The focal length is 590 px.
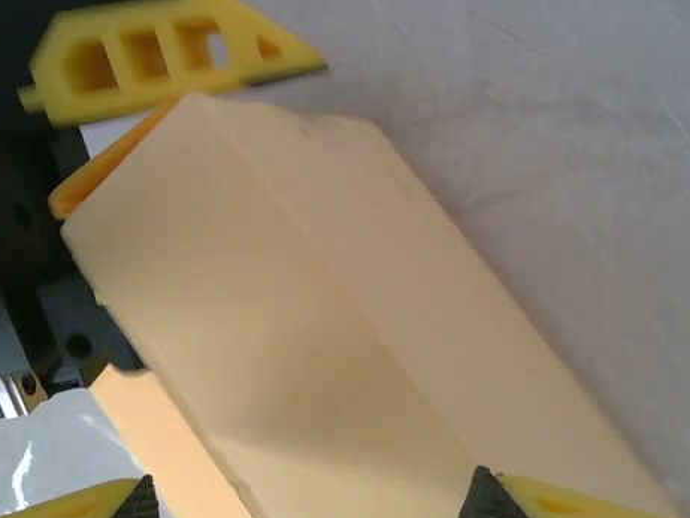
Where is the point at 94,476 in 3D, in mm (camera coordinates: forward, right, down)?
(297, -133, 116)

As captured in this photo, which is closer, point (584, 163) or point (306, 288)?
point (306, 288)

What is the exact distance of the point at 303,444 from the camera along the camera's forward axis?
0.108 metres

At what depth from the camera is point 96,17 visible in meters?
0.116

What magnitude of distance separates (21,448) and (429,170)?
0.933 ft

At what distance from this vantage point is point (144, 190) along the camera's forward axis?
0.105 meters

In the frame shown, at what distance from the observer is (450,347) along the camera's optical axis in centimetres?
12.8

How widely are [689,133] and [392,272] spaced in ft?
0.337

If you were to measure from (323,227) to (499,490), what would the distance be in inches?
2.09

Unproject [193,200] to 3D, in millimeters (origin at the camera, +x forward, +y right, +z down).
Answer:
(104, -27, -10)

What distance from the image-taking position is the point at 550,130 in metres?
0.183

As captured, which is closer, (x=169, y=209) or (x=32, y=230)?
(x=169, y=209)

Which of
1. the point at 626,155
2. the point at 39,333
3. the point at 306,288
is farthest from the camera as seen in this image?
the point at 626,155

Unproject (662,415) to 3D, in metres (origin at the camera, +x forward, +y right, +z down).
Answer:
(0.180, 0.095, 0.047)

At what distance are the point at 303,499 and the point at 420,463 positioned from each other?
0.024m

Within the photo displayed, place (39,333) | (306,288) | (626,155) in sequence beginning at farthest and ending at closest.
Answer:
1. (626,155)
2. (39,333)
3. (306,288)

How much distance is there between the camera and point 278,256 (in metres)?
0.103

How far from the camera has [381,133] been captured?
0.649ft

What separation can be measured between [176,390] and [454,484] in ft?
0.180

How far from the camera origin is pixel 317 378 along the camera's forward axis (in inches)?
4.14

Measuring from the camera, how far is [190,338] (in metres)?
0.108

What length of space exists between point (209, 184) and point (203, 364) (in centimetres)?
3.4
